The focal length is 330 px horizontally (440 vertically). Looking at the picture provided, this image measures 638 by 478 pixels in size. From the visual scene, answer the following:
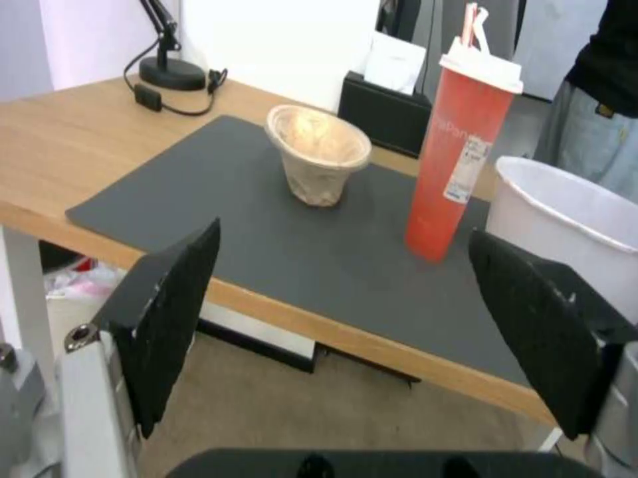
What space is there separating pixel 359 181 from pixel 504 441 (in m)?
1.19

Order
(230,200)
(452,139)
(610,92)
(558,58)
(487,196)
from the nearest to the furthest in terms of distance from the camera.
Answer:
(452,139), (230,200), (487,196), (610,92), (558,58)

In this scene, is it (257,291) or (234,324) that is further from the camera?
(234,324)

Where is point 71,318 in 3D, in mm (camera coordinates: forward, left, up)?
(902, 690, -166)

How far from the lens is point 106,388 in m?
0.07

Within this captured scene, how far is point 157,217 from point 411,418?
3.850 feet

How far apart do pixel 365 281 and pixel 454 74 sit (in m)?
0.19

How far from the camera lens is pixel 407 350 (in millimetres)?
296

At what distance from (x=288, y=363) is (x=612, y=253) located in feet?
3.62

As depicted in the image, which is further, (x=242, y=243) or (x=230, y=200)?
(x=230, y=200)

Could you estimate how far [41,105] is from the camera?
1.647ft

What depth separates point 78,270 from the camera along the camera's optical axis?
927mm

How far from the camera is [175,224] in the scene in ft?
1.16

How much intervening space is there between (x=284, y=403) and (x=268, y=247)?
92.9cm

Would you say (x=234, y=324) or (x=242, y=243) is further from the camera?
(x=234, y=324)

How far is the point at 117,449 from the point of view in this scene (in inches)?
2.23

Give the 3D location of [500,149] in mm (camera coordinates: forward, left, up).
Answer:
(2852, -1631, 611)

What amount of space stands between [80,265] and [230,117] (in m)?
0.63

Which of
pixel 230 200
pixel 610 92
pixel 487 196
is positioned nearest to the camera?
pixel 230 200

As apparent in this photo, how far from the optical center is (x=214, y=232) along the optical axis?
124mm

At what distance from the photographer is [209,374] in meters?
1.19

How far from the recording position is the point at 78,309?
0.90 meters

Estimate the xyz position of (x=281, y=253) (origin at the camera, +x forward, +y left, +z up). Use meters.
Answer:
(0.358, 0.039, -0.010)
